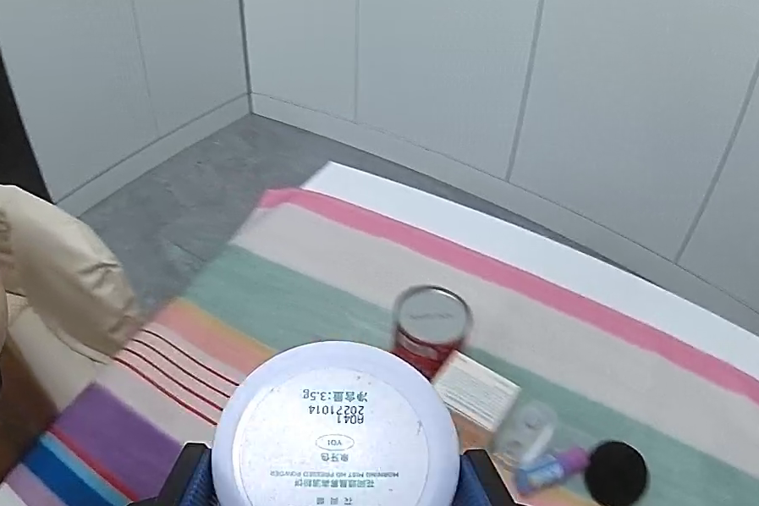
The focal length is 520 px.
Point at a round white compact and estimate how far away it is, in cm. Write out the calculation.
Location: (332, 459)
Endpoints: (211, 460), (460, 460)
Size in the image = 460 - 211 = 249 px
True size: about 5.5 cm
Depth = focal length * true size / size in the image = 520 * 5.5 / 249 = 11.5 cm
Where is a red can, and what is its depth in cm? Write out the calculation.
Location: (434, 328)
Endpoints: (394, 302), (460, 349)
Size in the image = sqrt((460 - 394)^2 + (349 - 302)^2) = 81 px
True size: about 5.8 cm
Depth = focal length * true size / size in the image = 520 * 5.8 / 81 = 37.2 cm
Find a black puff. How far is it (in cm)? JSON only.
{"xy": [616, 474], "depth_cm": 32.8}
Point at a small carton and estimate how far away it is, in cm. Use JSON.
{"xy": [476, 393], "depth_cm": 33.2}
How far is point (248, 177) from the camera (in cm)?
139.5
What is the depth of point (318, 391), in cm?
11.6
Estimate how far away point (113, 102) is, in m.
1.219
